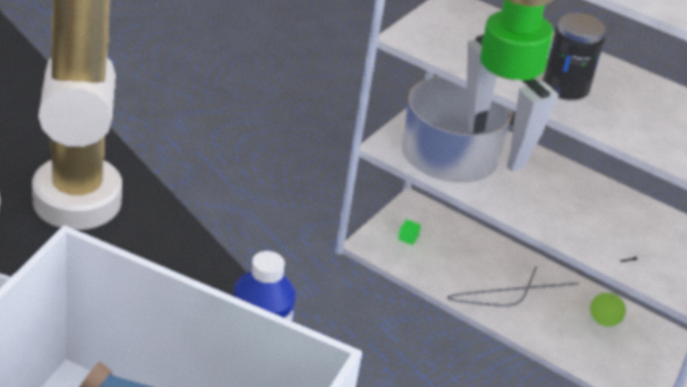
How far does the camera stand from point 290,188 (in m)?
2.93

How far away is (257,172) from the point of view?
2.96 m

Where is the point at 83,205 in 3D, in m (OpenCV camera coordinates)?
(-0.286, 0.014, 1.432)

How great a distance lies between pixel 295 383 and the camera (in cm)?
117.3

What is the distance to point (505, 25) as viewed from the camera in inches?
54.23

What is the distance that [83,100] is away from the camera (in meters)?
1.35

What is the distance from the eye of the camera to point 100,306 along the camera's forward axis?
1230 millimetres

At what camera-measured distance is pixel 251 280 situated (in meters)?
1.27

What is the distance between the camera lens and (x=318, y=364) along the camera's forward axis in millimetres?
1148

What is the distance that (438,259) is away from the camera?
2.78 meters
